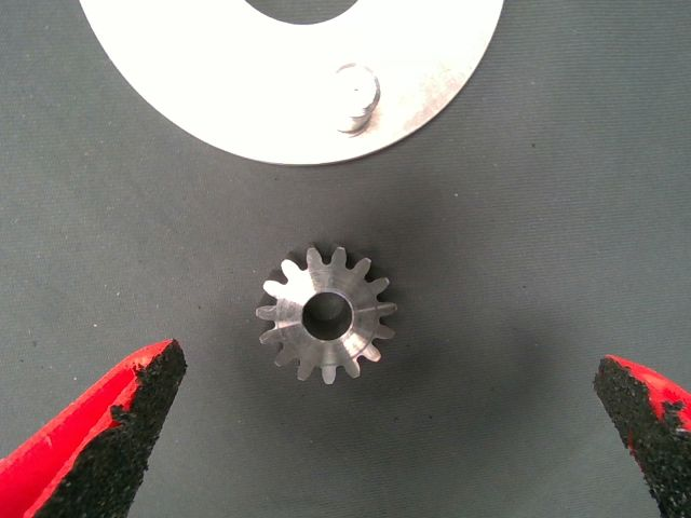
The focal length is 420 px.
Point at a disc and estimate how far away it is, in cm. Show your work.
Location: (245, 80)
Edges: (292, 24), (292, 163)
Span in the image = 163 - 24 = 139 px
Actual span ~ 4.3 cm
Distance from the camera = focal length * actual span / span in the image = 420 * 4.3 / 139 = 13.0 cm
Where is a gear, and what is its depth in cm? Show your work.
Location: (327, 312)
Edges: (274, 280), (374, 345)
Span in the image = sqrt((374 - 274)**2 + (345 - 280)**2) = 119 px
Actual span ~ 3.8 cm
Distance from the camera = focal length * actual span / span in the image = 420 * 3.8 / 119 = 13.4 cm
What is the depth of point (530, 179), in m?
0.152
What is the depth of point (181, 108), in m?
0.132
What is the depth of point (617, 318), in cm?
16.1
